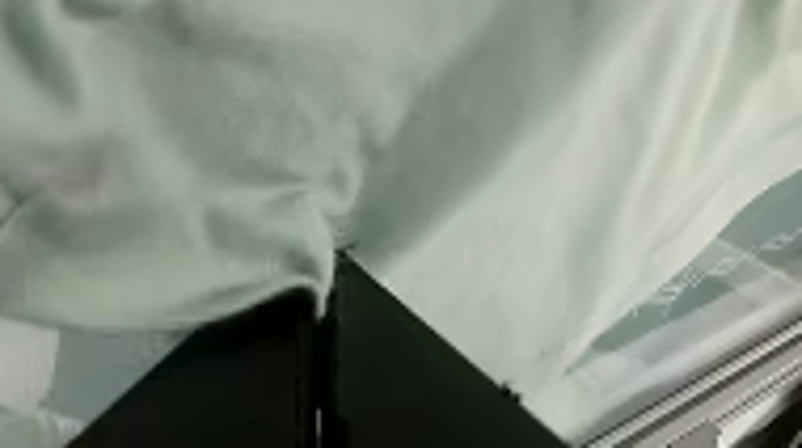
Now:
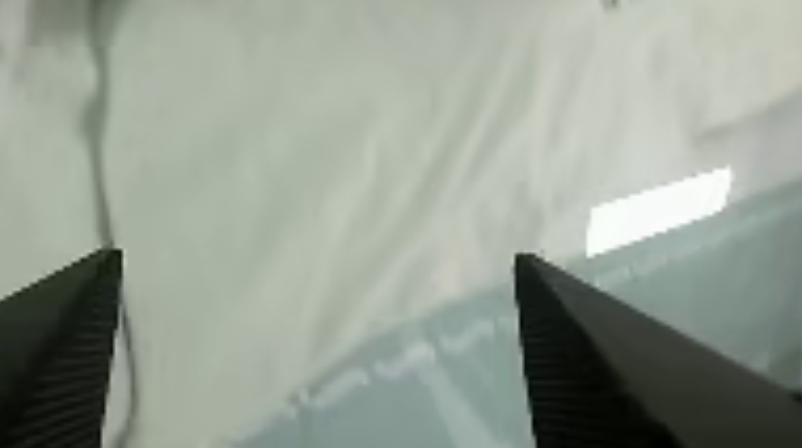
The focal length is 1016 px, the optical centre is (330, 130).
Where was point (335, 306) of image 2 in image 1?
out of view
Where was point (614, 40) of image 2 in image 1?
out of view
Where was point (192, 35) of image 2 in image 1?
out of view
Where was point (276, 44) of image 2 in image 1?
out of view
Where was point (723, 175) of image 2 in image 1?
out of view
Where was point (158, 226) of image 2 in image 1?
out of view
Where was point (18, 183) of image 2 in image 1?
out of view
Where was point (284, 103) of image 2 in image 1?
out of view
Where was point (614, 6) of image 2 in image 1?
out of view
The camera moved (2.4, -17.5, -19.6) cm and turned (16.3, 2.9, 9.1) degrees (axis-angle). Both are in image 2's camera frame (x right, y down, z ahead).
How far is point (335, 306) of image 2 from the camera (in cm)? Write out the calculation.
Match in image 1: out of view, so can't triangulate
Depth ~ 32.3 cm
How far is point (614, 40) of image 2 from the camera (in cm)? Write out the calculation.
Match in image 1: out of view, so can't triangulate
Depth ~ 39.7 cm
